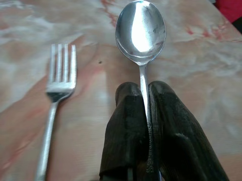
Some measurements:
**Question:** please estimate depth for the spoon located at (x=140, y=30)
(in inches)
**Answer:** approximately 5.1 in

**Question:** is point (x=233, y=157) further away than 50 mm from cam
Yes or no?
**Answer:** yes

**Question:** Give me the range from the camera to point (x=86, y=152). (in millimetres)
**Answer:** approximately 101 mm

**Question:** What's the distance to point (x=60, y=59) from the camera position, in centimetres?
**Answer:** approximately 14.3 cm

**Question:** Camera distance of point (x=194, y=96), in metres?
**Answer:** approximately 0.137 m

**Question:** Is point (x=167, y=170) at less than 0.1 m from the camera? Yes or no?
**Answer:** yes

